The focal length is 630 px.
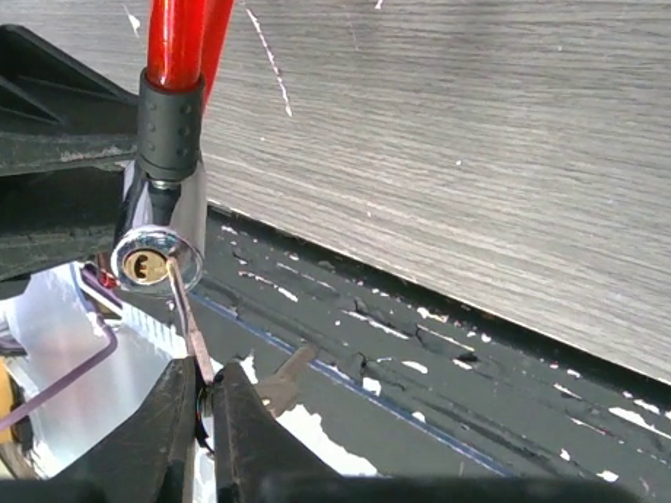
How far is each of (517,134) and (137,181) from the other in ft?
0.469

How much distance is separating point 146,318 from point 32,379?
394mm

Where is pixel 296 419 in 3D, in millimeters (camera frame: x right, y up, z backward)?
(-24, -102, -381)

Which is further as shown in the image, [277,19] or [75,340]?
[75,340]

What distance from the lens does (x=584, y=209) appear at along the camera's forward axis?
0.235m

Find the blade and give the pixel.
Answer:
(185, 322)

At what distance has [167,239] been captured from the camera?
0.508 ft

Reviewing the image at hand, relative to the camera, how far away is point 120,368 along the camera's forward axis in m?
0.549

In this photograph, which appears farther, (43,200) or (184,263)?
(43,200)

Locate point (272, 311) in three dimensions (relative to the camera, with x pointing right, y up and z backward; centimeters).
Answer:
(-3.8, -3.5, -36.9)

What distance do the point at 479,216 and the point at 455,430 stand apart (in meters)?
0.103

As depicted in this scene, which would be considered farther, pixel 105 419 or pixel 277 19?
pixel 105 419

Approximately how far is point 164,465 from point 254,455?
0.013 meters

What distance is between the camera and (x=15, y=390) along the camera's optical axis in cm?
82.1

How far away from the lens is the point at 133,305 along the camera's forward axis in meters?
0.486

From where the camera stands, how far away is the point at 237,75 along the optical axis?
33.4 cm

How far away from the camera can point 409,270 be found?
11.56 inches

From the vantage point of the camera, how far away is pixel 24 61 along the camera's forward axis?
0.194m
